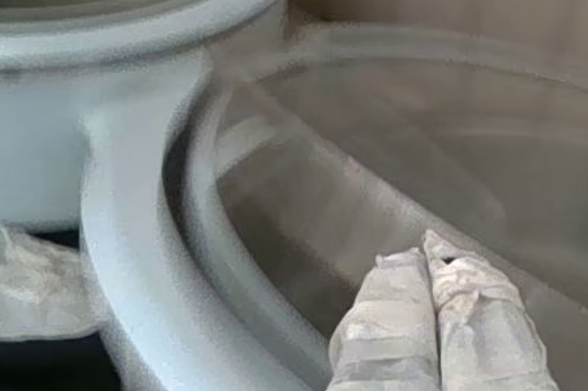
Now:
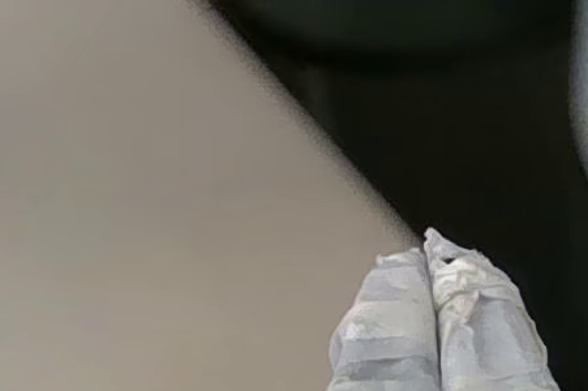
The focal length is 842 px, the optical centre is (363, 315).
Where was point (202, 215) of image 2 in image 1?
out of view
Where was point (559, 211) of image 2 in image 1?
out of view
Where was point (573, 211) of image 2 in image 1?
out of view
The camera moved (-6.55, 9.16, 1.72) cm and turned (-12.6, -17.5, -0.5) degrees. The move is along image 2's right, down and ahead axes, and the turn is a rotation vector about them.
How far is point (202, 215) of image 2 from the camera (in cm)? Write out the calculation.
Same point in image 1: out of view, so can't triangulate
Estimated depth ≈ 35.9 cm
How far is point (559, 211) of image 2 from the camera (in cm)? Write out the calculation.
Same point in image 1: out of view, so can't triangulate
Estimated depth ≈ 33.6 cm
